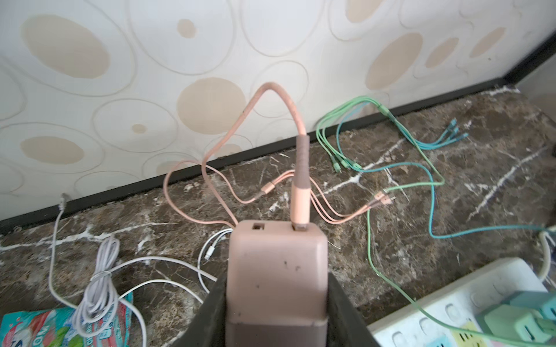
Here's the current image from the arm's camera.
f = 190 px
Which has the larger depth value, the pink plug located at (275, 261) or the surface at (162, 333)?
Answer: The surface at (162, 333)
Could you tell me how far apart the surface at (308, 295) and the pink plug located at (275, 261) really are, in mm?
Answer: 17 mm
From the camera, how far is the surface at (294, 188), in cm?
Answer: 8.4 cm
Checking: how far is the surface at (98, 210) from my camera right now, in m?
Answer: 0.331 m
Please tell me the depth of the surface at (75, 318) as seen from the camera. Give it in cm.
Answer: 24.3 cm
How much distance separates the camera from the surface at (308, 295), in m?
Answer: 0.075 m
